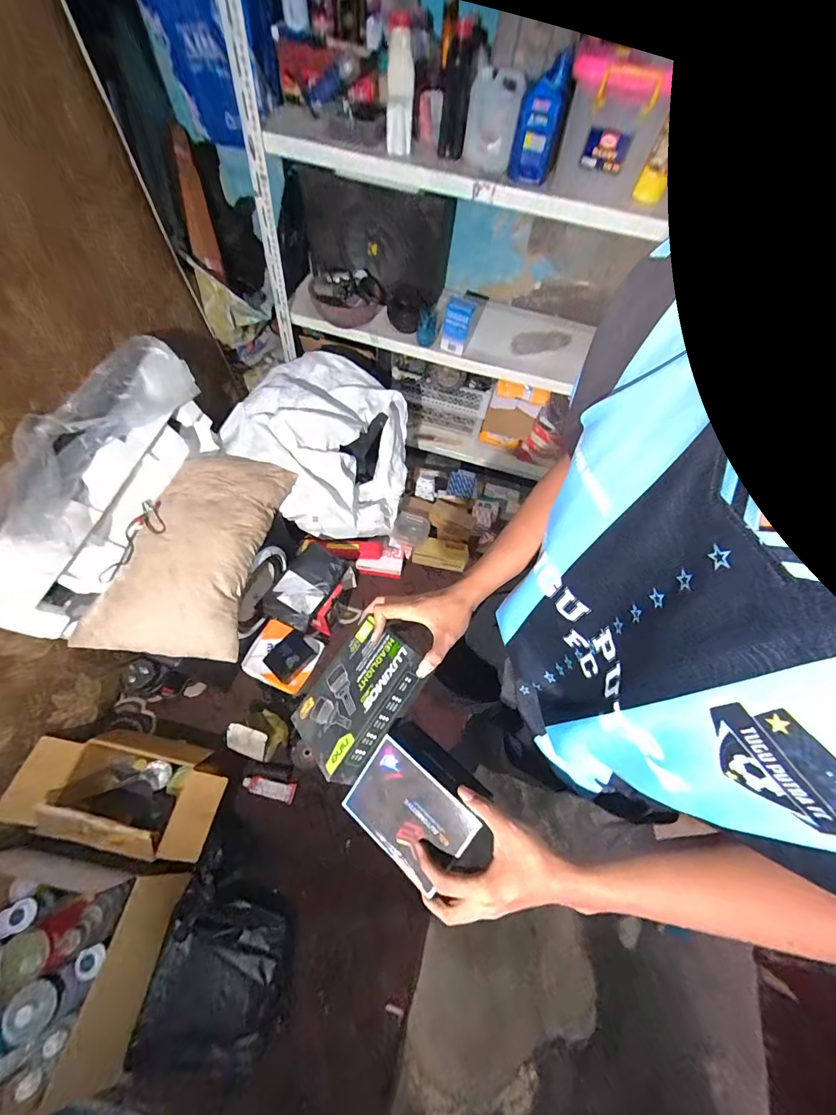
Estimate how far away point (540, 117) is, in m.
0.926
